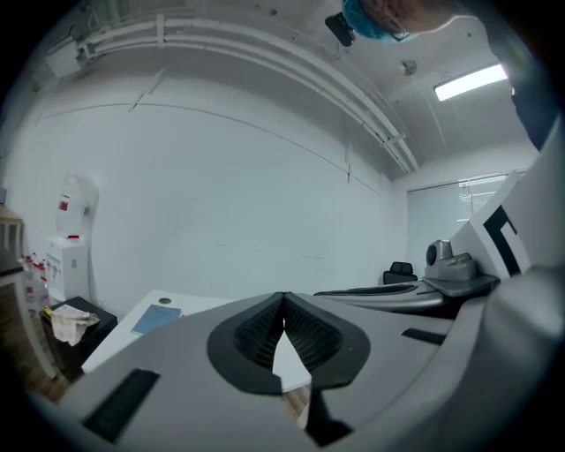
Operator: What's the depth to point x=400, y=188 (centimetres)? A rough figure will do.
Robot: 186 cm.
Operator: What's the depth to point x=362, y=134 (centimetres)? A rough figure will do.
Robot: 174 cm.
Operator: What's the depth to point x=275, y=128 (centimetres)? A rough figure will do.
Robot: 111 cm.
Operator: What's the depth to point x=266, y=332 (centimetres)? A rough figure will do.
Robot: 8 cm.
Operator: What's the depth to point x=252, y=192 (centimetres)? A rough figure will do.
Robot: 102 cm.
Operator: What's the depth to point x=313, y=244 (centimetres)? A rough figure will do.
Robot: 124 cm.
